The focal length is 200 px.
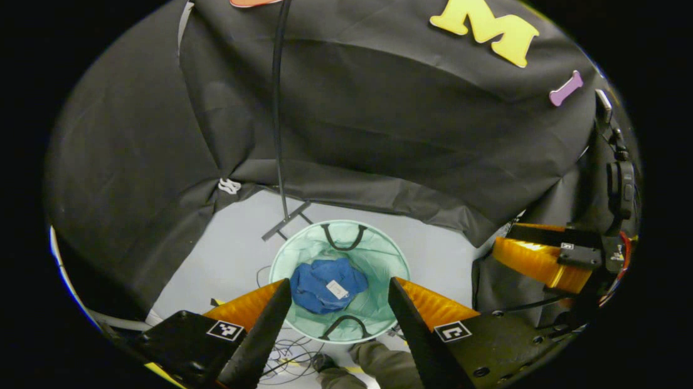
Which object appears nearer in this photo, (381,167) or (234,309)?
(234,309)

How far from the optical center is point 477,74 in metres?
0.358

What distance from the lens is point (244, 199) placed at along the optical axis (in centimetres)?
100.5

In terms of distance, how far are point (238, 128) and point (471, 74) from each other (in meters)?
0.829

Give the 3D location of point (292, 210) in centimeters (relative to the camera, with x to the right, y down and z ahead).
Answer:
(-28.1, 9.3, 101.3)

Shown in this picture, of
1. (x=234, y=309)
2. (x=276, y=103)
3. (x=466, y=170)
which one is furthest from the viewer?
(x=466, y=170)

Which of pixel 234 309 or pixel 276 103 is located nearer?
pixel 234 309

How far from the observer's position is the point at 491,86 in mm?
373

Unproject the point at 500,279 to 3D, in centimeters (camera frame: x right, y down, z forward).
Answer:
(76.3, 47.5, 68.3)

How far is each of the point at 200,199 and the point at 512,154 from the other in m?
1.442

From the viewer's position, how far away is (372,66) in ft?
1.372

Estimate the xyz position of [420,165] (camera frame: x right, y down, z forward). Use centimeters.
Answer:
(28.2, -12.8, 72.1)

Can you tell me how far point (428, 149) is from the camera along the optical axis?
2.117ft

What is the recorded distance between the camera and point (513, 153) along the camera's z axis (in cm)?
53.1

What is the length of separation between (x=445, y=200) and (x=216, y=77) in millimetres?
1144

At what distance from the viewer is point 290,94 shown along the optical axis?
0.523 metres

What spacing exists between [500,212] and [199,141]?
140.1 centimetres

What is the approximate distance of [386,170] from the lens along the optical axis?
30.59 inches

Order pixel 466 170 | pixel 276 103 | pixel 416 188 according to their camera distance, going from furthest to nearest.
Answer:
pixel 416 188 → pixel 466 170 → pixel 276 103

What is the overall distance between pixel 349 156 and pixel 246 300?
68.8cm

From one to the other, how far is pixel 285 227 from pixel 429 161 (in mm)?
745

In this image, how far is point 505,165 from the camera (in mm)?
581

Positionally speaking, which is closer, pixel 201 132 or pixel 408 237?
pixel 201 132
